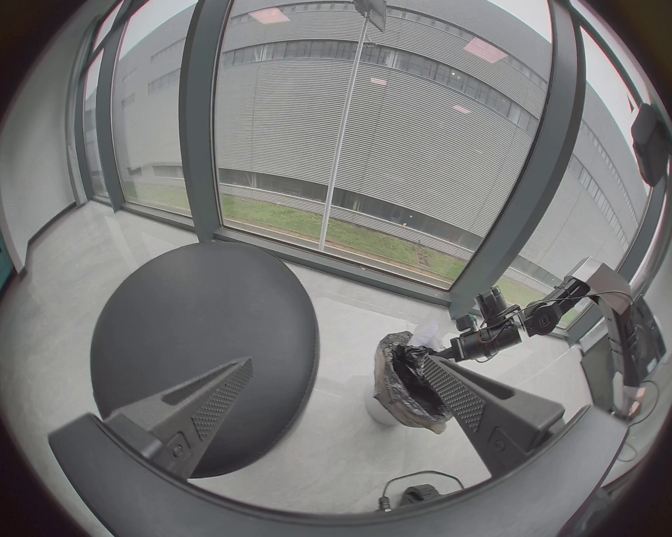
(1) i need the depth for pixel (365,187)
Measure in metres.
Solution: 0.669
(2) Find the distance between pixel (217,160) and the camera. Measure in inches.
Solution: 26.0
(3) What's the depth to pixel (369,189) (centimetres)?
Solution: 67.1
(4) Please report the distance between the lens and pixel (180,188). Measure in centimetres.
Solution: 81.1
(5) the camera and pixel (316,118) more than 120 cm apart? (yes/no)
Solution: no
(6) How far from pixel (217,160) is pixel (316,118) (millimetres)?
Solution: 496
